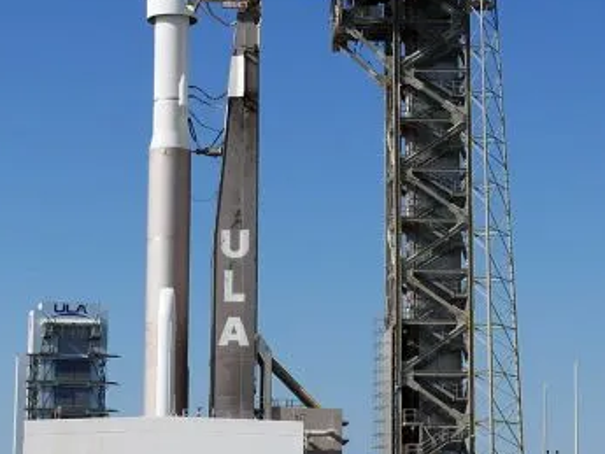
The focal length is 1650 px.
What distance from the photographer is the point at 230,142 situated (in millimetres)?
77969

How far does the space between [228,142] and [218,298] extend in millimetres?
7421

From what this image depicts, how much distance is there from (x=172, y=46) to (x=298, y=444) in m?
20.1

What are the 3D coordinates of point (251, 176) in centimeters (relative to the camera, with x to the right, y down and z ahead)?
(-240, -240, 7783)

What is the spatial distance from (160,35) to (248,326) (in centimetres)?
1441

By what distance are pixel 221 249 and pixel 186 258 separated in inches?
79.8

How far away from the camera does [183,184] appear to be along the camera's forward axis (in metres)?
76.2

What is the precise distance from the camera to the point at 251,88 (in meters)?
79.0

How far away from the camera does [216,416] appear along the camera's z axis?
76.5 m

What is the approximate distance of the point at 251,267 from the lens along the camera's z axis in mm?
76683

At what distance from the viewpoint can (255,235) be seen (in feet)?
254

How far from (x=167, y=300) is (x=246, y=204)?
6354 millimetres

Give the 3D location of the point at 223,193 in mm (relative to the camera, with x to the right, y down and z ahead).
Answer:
(-3717, -1569, 77652)

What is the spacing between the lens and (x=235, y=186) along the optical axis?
255ft

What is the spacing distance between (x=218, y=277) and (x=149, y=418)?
953cm

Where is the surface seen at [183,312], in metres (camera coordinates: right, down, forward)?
(-5.44, 3.91, 75.34)

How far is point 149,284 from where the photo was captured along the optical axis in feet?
247

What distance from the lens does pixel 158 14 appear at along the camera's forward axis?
7836 cm
